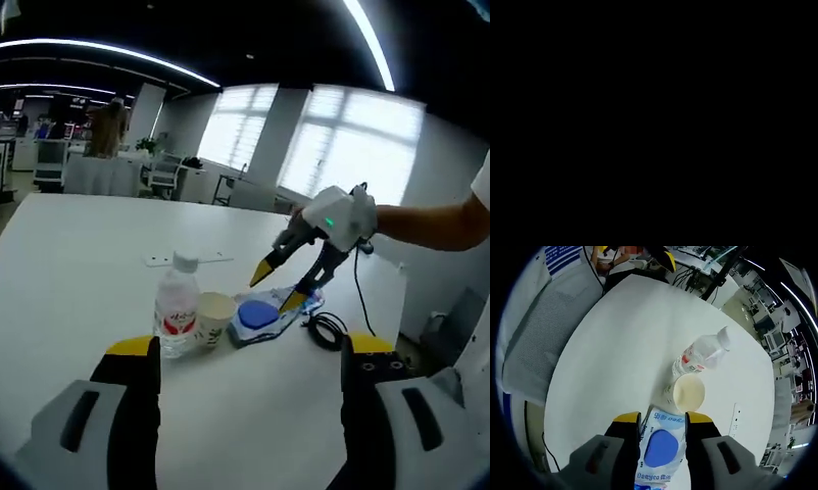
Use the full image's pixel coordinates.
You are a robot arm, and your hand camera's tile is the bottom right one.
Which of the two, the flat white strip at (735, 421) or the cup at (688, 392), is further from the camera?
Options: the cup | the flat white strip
the flat white strip
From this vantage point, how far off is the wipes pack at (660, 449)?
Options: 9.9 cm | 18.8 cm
18.8 cm
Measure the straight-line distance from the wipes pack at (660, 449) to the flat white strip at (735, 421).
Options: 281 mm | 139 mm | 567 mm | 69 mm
281 mm
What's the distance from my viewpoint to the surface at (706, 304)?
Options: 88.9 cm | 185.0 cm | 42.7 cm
42.7 cm
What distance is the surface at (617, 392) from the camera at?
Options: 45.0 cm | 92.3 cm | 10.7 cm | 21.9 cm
21.9 cm
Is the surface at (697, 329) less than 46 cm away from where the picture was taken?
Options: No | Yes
Yes
